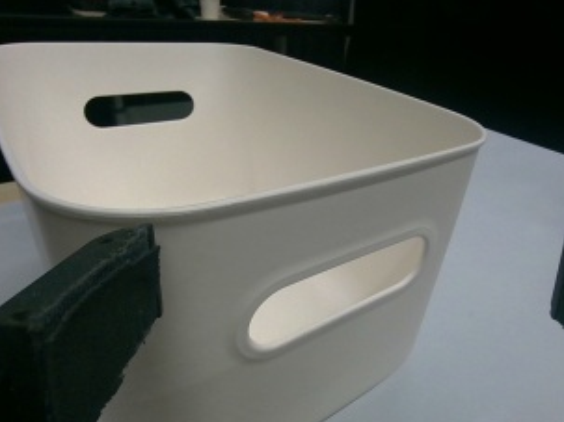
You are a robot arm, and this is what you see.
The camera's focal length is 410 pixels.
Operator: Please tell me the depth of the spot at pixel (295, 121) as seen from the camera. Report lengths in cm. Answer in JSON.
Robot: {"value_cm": 30.9}
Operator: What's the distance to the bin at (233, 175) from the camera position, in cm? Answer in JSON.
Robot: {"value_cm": 38.8}
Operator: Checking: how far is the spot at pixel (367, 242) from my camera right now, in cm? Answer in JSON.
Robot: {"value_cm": 14.8}
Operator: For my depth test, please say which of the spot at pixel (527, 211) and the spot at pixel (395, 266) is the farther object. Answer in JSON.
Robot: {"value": "spot at pixel (527, 211)"}
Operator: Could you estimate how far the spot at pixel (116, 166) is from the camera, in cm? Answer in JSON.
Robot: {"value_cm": 33.9}
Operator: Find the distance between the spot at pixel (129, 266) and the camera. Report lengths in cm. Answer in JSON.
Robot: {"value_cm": 7.3}
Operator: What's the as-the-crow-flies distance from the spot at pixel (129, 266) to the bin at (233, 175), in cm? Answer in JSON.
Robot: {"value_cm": 31.9}
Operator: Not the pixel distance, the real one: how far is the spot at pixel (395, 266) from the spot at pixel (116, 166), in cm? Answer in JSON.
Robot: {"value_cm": 23.5}
